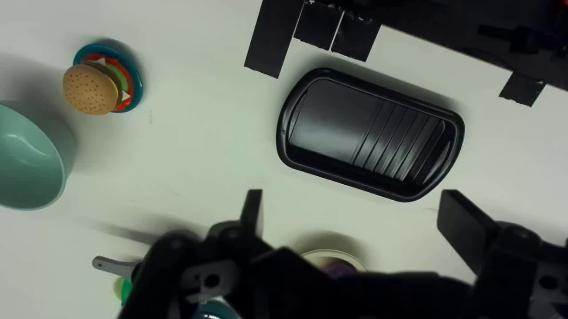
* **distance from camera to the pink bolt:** not visible
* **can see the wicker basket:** N
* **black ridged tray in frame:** Y
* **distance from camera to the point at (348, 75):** 44 cm
